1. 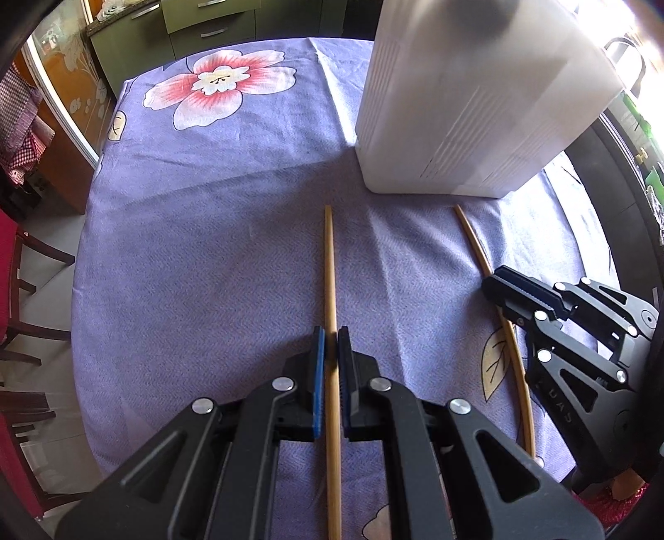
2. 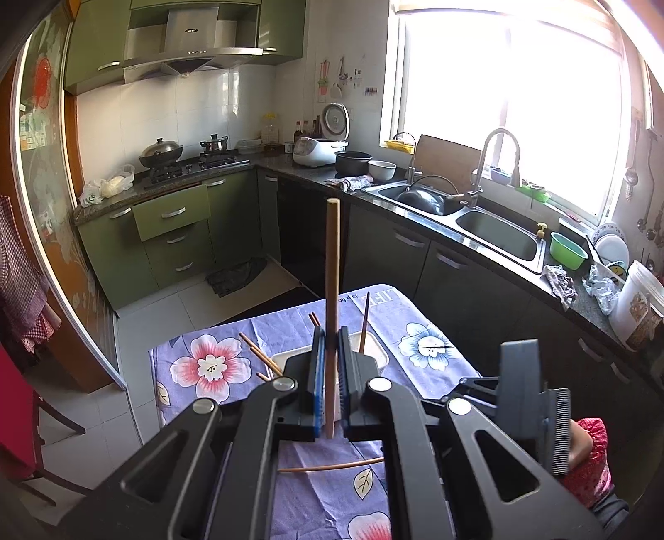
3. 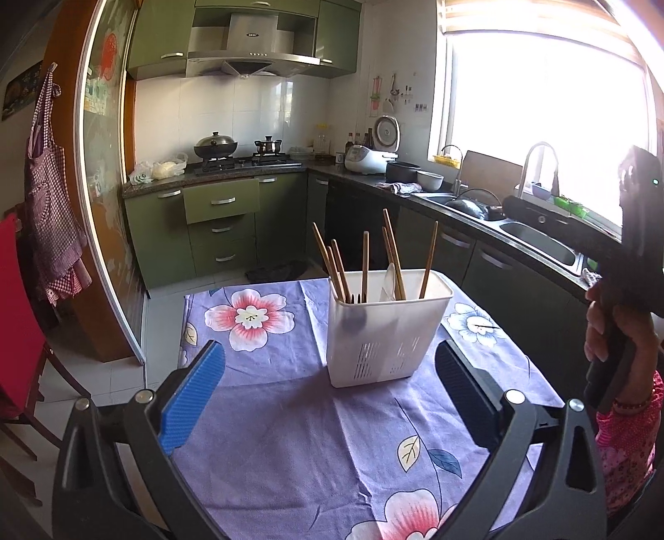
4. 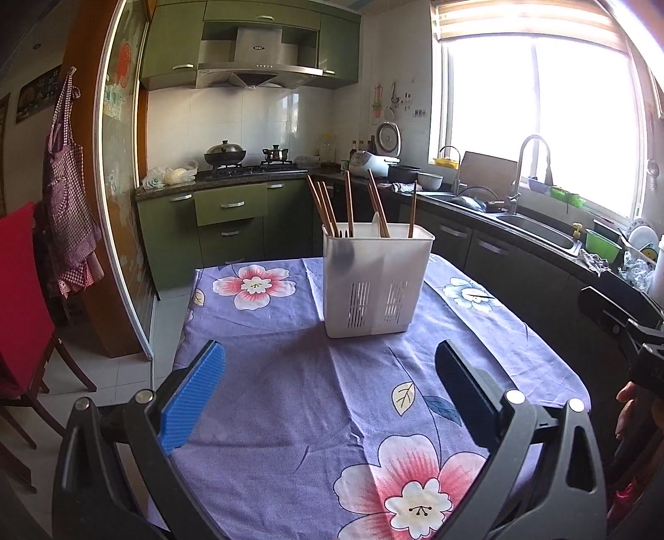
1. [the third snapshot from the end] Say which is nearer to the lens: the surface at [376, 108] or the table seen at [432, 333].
table seen at [432, 333]
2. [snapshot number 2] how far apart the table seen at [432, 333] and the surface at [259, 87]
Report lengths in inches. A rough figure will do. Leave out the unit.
89
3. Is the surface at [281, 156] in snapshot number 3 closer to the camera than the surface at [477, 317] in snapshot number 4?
no
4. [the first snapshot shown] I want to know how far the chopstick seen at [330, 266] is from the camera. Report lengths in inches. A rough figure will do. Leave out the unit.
5
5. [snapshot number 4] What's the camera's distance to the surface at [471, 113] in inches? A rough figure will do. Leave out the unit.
48
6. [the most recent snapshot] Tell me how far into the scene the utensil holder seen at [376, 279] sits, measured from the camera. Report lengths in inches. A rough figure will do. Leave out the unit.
13
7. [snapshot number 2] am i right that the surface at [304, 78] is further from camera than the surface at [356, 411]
yes
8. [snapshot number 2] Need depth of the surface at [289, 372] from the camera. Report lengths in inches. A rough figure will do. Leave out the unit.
4
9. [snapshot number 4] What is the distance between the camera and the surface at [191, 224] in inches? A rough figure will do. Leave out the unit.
58
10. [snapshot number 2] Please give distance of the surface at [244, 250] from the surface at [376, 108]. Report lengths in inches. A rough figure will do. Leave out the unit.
54
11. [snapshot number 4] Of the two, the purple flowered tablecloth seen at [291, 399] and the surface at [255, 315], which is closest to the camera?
purple flowered tablecloth seen at [291, 399]
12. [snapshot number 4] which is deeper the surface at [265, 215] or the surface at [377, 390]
surface at [265, 215]
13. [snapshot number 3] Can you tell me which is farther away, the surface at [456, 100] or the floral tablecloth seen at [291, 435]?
surface at [456, 100]
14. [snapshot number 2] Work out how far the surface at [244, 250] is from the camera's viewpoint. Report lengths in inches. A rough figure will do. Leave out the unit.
73
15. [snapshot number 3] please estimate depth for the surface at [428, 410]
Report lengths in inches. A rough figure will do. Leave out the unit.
12
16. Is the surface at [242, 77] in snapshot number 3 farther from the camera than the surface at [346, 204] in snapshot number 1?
yes
